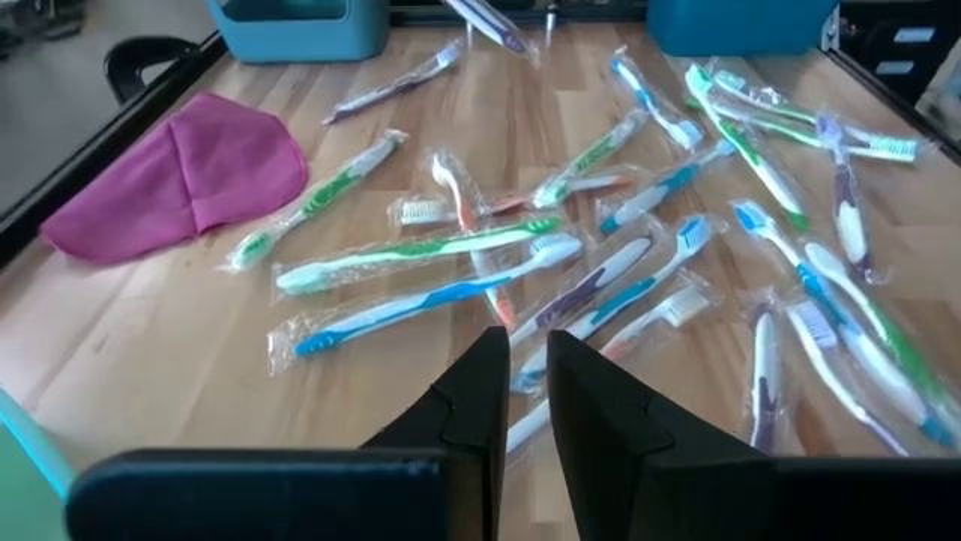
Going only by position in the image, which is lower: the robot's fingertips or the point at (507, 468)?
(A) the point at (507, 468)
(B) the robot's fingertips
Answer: (A) the point at (507, 468)
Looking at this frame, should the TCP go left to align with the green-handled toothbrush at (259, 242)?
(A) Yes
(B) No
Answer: (A) Yes
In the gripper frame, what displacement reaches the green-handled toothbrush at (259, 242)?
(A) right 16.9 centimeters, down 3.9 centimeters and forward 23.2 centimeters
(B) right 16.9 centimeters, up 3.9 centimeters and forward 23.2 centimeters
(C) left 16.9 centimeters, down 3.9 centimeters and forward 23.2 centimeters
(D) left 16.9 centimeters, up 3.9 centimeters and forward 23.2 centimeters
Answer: (C) left 16.9 centimeters, down 3.9 centimeters and forward 23.2 centimeters
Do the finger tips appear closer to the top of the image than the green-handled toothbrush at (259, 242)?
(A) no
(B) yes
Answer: (A) no
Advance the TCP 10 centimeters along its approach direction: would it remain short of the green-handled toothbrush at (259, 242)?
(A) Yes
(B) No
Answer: (A) Yes
